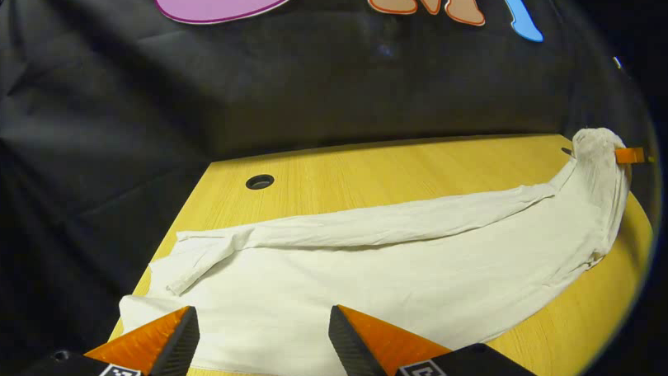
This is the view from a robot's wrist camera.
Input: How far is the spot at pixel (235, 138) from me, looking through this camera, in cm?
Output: 49.1 centimeters
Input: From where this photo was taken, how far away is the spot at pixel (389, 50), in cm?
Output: 42.0 centimeters
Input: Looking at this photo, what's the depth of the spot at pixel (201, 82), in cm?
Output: 38.4 centimeters
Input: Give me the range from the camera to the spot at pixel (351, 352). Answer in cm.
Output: 9.9 centimeters
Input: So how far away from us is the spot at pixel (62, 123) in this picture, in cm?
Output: 29.0 centimeters
